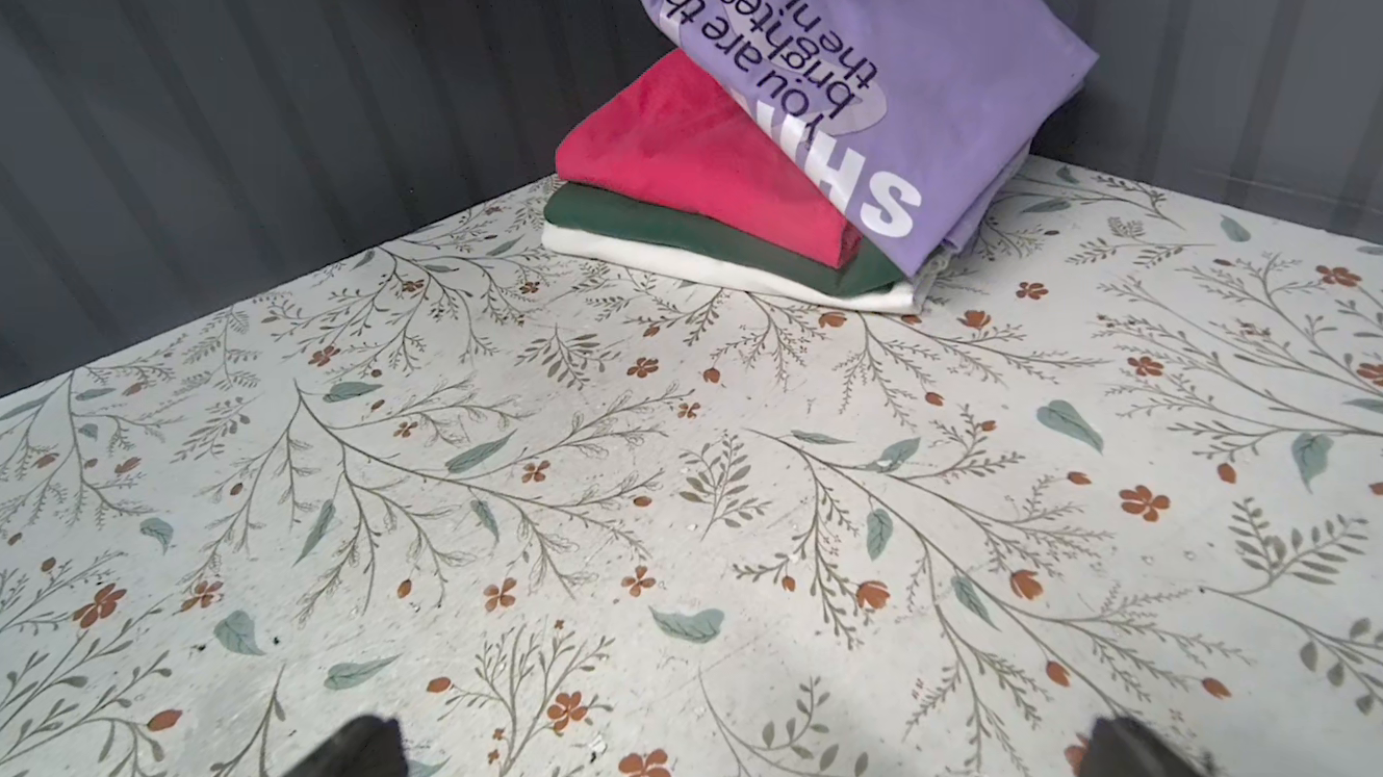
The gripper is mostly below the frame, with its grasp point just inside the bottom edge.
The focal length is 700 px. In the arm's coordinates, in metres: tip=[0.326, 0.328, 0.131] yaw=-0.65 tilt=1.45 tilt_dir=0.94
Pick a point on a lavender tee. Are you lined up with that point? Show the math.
Lavender tee: at (867, 21)
Where the gripper would land if lowered straight down: below the picture
Error right in the picture ~ 0.072 m
Error up in the picture ~ 0.353 m
Picture right, in the arm's axes = (cos(yaw), sin(yaw)) = (cos(-0.65), sin(-0.65)) = (0.796, -0.605)
Picture up, in the arm's axes = (-sin(yaw), cos(yaw)) = (0.605, 0.796)
Move = error right * picture right + error up * picture up = 0.072 * (0.796, -0.605) + 0.353 * (0.605, 0.796) = (0.271, 0.237) m
Target = tip + move = (0.326, 0.328) + (0.271, 0.237) = (0.597, 0.565) m
Distance to move = sqrt(0.271**2 + 0.237**2) = 0.360 m
Lined up (within 0.02 m)? 0.360 >= 0.02, so no
